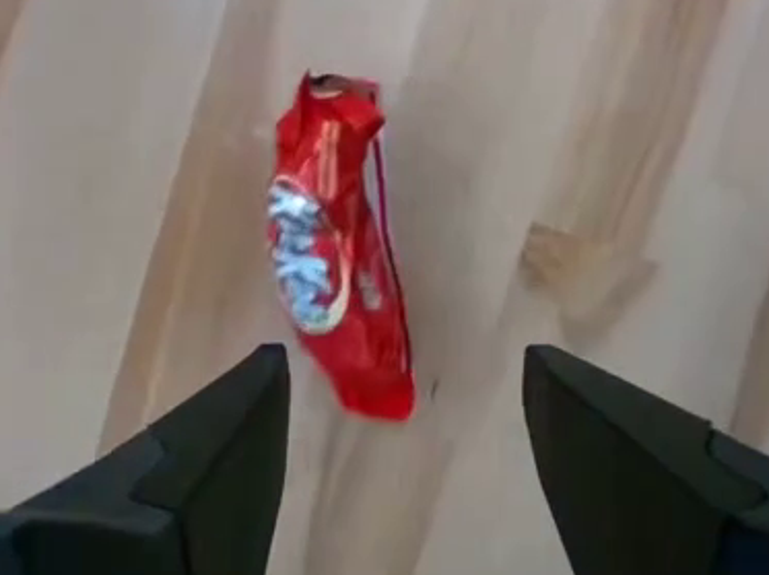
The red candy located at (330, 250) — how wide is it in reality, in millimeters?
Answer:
27
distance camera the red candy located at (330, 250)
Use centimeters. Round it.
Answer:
14
